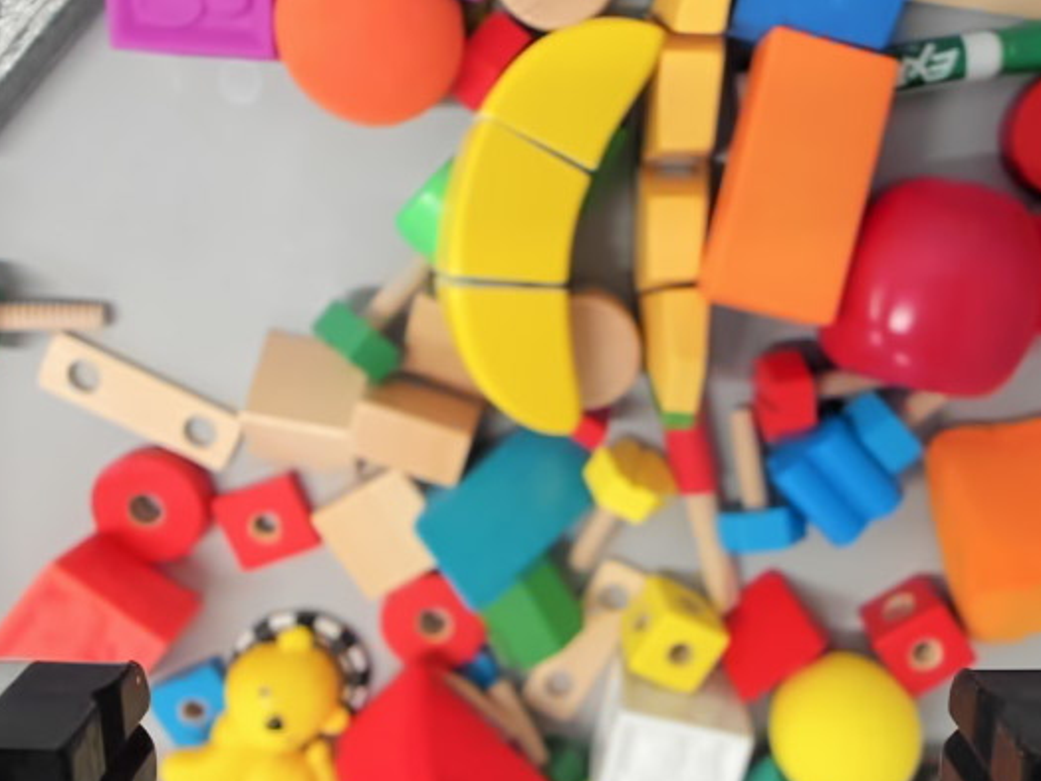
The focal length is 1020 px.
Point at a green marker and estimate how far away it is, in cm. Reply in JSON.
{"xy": [1030, 48], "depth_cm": 36.3}
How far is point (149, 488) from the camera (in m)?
0.42
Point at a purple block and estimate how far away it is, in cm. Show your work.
Location: (175, 0)
Edge pixels: (108, 4), (272, 4)
Apparent size = 272 - 108 = 164 px
True size ≈ 5.1 cm
Distance = focal length · true size / apparent size = 1020 · 5.1 / 164 = 31.7 cm
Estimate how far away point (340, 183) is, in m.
0.40
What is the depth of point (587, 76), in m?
0.32
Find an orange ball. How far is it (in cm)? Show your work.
Location: (369, 38)
Edge pixels: (276, 37), (462, 37)
Apparent size = 462 - 276 = 186 px
True size ≈ 5.7 cm
Distance = focal length · true size / apparent size = 1020 · 5.7 / 186 = 31.3 cm
